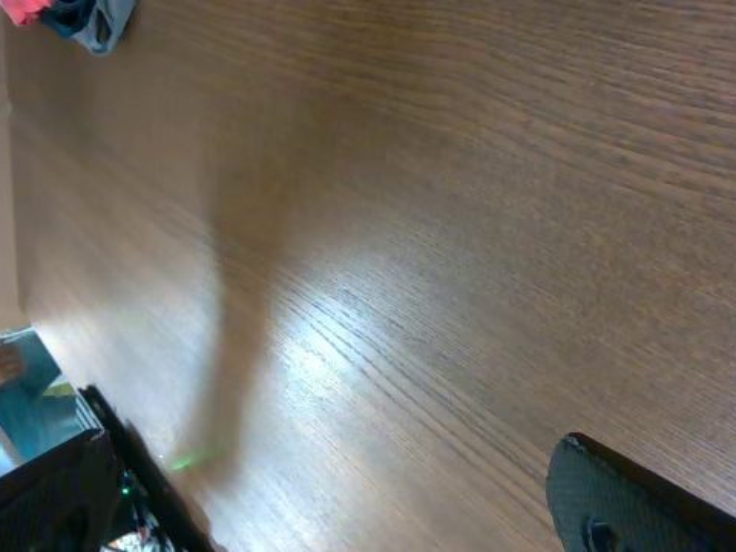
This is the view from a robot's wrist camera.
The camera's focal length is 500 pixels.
<question>Can you tell me which is farther away, point (417, 379) or point (531, 390)?
A: point (531, 390)
B: point (417, 379)</question>
<answer>B</answer>
<question>Point (43, 345) further away than point (347, 373)?
A: No
B: Yes</question>
<answer>B</answer>
<question>Check whether the distance from the camera to point (118, 52) is below 90 cm.
A: No
B: Yes</question>
<answer>B</answer>
<question>Point (267, 308) from point (118, 52), distance?
A: 20 cm
B: 33 cm</question>
<answer>B</answer>
<question>How far from the camera would you say point (325, 189) is?
A: 48 cm
B: 23 cm
C: 71 cm
D: 33 cm</question>
<answer>D</answer>
<question>Quick check: how far is point (347, 373) from point (43, 345)?
A: 76 cm
B: 141 cm</question>
<answer>A</answer>
<question>Is point (267, 308) nearer than 20 cm to the camera or not?
A: Yes
B: No</question>
<answer>B</answer>
<question>how far is point (325, 189) from point (531, 390) in real life
A: 18 cm
B: 4 cm
C: 8 cm</question>
<answer>A</answer>
